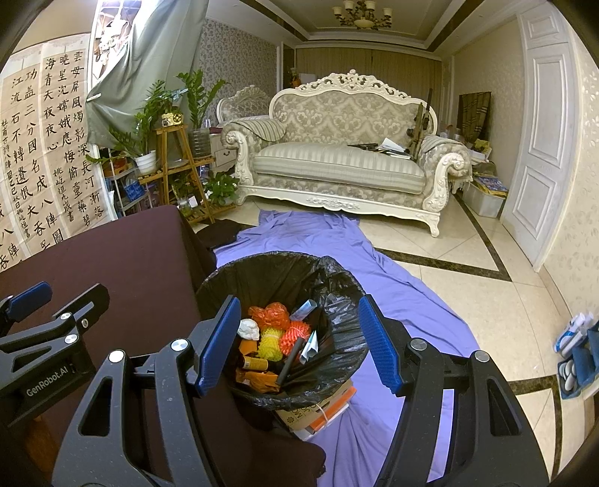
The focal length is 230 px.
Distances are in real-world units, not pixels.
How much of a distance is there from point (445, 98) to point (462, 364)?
17.815 ft

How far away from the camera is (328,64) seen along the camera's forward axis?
401.2cm

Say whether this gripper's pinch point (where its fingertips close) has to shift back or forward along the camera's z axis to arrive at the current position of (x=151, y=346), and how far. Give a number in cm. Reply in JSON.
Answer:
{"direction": "forward", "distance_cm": 4.3}

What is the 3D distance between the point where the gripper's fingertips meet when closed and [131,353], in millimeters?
183

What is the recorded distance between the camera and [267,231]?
1517 mm

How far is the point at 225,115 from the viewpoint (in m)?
2.696

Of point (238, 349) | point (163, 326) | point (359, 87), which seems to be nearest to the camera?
point (163, 326)

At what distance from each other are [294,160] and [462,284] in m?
1.346

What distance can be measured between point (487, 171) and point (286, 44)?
4.622 metres

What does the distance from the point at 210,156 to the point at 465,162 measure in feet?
5.674

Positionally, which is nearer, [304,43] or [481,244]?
[481,244]

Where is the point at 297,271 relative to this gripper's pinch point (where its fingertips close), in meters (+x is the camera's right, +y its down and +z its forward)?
(-0.007, 0.015, 0.288)

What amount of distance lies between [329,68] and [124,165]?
187.87 inches

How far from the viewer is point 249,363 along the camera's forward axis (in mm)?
341

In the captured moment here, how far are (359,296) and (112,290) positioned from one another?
35.7 centimetres

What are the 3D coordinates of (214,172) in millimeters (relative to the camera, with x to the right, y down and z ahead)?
(-996, -807, 2454)

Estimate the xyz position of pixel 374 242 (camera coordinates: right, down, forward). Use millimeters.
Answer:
(473, -2, 1428)

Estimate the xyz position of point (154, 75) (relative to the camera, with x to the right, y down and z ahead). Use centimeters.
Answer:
(-100.9, -115.4, 103.2)

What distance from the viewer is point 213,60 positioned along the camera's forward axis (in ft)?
7.354

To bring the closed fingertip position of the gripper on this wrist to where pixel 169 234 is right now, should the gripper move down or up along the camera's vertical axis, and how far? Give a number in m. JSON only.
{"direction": "up", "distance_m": 0.051}

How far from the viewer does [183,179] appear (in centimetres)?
139.2

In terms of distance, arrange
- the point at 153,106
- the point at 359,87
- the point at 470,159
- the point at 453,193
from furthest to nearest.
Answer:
the point at 453,193 > the point at 359,87 > the point at 470,159 > the point at 153,106

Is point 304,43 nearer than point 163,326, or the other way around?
point 163,326

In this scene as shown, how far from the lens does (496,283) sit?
41.33 inches

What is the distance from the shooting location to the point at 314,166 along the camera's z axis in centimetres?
150.6

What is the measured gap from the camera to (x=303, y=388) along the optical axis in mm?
254

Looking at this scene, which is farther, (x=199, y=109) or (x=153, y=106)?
(x=199, y=109)
